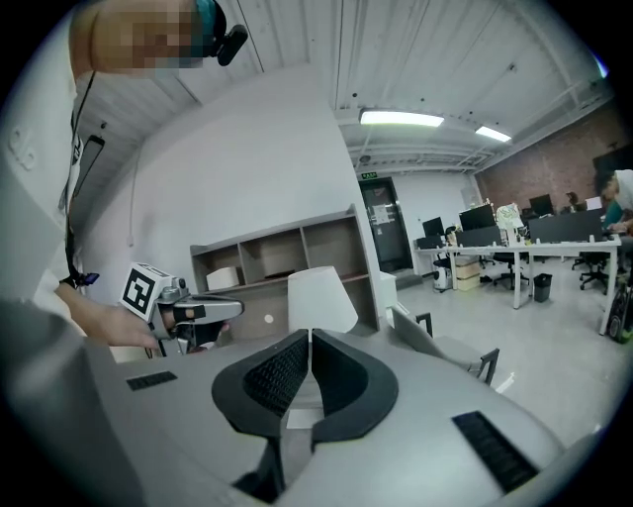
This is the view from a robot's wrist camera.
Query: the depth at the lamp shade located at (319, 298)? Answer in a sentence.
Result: The depth at the lamp shade located at (319, 298) is 39.3cm.
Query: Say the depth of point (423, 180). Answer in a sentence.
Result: The distance between the lens and point (423, 180) is 331.3cm.
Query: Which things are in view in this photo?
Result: The view includes a gripper, a person, a shelving unit, desks, monitors, chairs, a door and ceiling lights.
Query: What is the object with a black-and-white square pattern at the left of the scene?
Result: A fiducial marker cube.
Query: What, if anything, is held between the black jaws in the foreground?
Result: Nothing appears to be held.
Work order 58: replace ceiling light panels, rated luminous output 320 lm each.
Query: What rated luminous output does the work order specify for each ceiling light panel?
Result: The work order specifies a rated luminous output of 320 lm for each panel.
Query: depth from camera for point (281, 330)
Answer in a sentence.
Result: Point (281, 330) has a depth from the camera of 79.4cm.
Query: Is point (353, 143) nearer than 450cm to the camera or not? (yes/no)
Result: Yes
